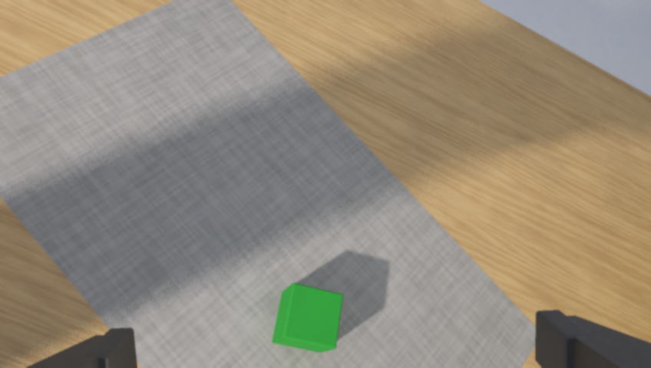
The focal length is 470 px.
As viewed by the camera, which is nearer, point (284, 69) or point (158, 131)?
point (158, 131)

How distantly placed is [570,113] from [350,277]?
0.301 m

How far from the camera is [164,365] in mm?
276

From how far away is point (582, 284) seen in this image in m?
0.394

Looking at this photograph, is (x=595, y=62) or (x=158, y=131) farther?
(x=595, y=62)

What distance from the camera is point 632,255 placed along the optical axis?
0.424 m

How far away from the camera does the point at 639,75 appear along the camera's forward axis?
2.060 m

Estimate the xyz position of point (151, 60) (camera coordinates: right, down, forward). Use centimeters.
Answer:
(-12.9, -9.2, 35.2)

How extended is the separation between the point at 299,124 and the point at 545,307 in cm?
24.1

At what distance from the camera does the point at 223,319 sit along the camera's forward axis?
0.971ft

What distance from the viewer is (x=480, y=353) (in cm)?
34.1

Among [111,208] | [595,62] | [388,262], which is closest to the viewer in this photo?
[111,208]

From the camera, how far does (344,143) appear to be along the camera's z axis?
0.375m

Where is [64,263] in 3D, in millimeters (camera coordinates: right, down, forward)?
(-154, 47, 281)

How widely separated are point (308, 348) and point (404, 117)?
0.209 m

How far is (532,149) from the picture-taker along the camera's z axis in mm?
438

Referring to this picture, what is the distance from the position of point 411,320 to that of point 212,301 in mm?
139
